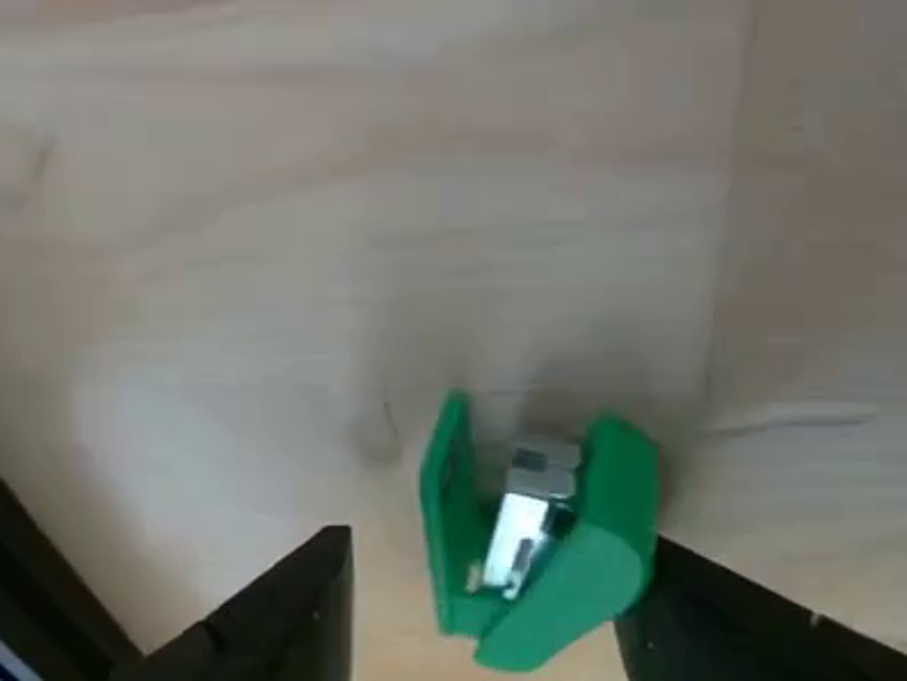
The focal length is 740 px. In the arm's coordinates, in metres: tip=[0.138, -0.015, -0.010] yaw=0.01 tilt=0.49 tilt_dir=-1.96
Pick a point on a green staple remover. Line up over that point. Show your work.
Green staple remover: pixel (535, 538)
Where the gripper would land: (476, 548)
Offset right in the picture ~ 0.007 m
Offset up in the picture ~ 0.018 m
Picture right, in the arm's axes = (cos(yaw), sin(yaw)) = (cos(0.01), sin(0.01)) = (1.000, 0.010)
Picture up, in the arm's axes = (-sin(yaw), cos(yaw)) = (-0.010, 1.000)
Move = offset right * picture right + offset up * picture up = 0.007 * (1.000, 0.010) + 0.018 * (-0.010, 1.000) = (0.007, 0.018) m
Target = tip + move = (0.138, -0.015) + (0.007, 0.018) = (0.145, 0.003) m
Distance to move = sqrt(0.007**2 + 0.018**2) = 0.019 m
Already lined up (within 0.02 m)? 0.019 < 0.02, so yes
